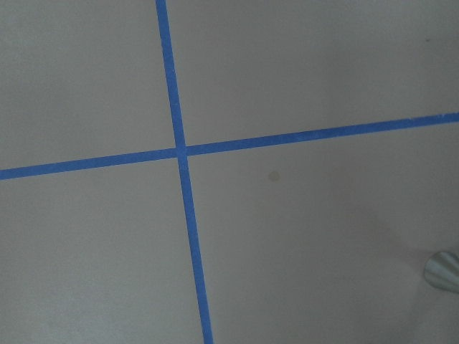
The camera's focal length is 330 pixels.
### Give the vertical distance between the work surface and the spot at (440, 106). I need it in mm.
0 mm

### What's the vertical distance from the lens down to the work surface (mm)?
342 mm

